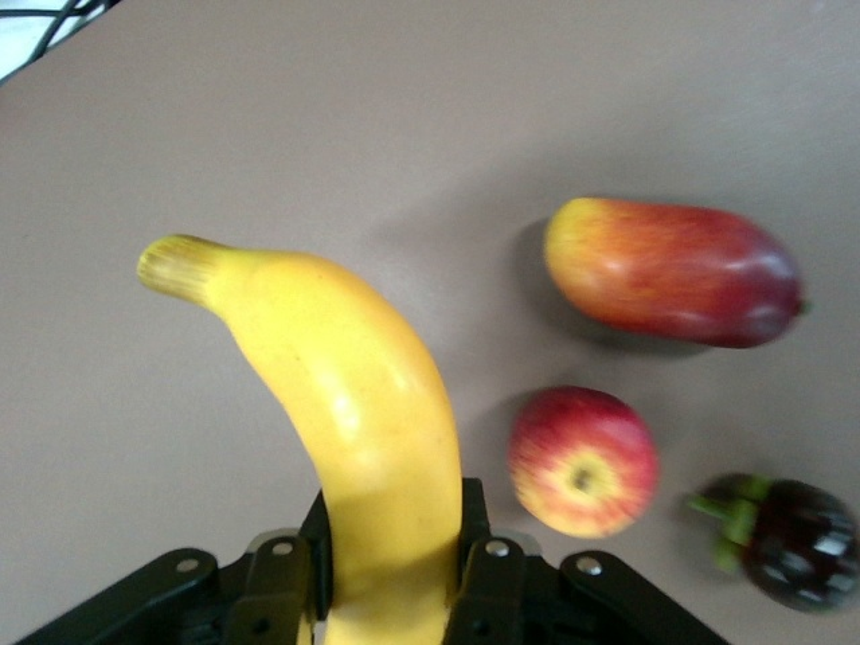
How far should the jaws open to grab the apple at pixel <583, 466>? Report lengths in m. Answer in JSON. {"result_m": 0.07}
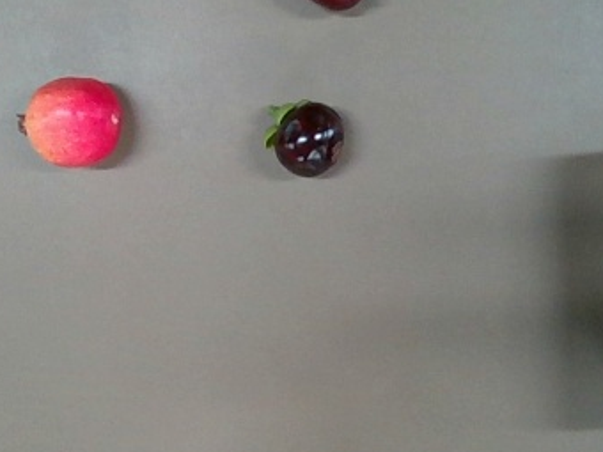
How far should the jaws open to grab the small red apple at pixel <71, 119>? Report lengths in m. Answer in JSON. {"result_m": 0.09}
